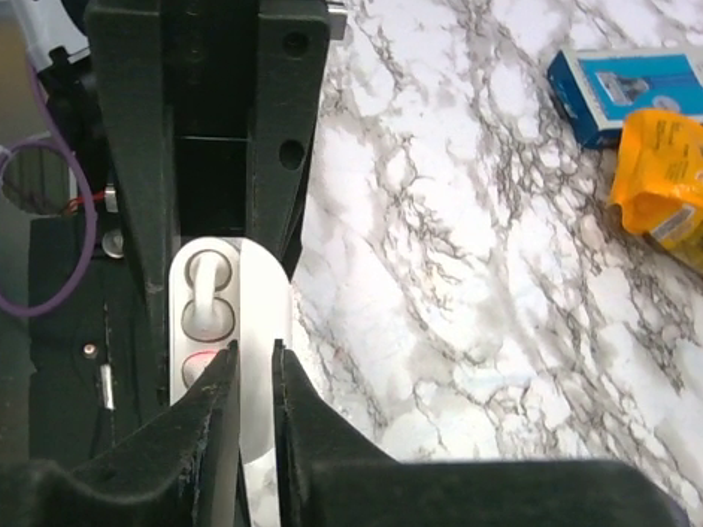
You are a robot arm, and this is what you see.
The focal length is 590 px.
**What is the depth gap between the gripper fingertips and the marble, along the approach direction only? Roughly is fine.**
Around 0.23 meters to go.

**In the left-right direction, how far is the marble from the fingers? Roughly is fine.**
0.19 meters right, roughly.

